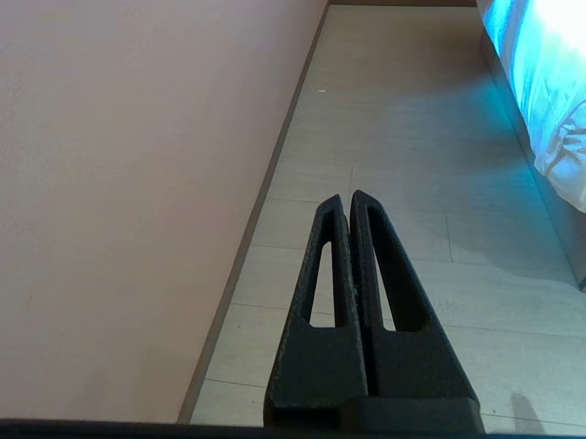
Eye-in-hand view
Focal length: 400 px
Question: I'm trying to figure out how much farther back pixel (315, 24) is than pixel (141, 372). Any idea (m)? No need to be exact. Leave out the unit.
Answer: 1.42

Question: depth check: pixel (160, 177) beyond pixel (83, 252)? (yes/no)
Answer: Yes

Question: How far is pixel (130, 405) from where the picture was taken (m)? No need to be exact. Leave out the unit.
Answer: 0.60

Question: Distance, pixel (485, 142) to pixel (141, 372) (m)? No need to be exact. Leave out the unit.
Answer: 1.32

